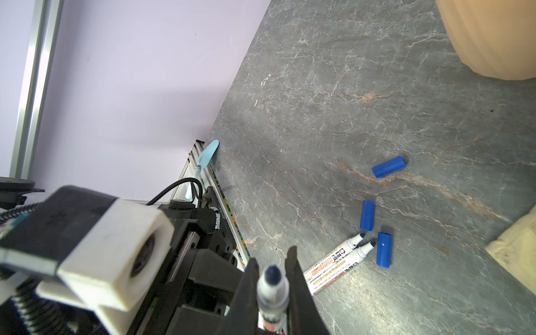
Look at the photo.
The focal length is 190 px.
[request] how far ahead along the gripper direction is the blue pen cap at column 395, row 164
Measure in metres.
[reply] Roughly 0.133 m.
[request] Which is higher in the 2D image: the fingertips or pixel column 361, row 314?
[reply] The fingertips.
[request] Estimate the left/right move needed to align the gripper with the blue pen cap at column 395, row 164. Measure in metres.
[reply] Right 0.148 m.
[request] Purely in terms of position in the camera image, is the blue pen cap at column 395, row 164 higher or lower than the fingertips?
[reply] Higher.
